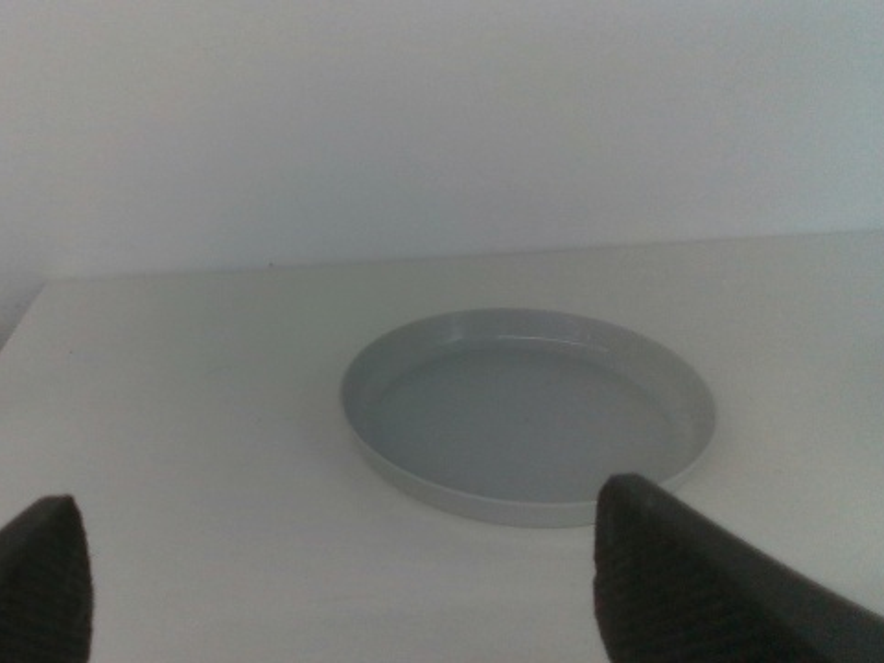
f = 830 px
The grey bowl near (529, 409) sits on which side of the fingers, left or right?
Answer: In this image, the grey bowl near (529, 409) sits on the gripper's right.
If the end effector travels 50 centimetres straight along where it's pointed, does it stop short of the grey bowl near (529, 409)? (yes/no)
Answer: No
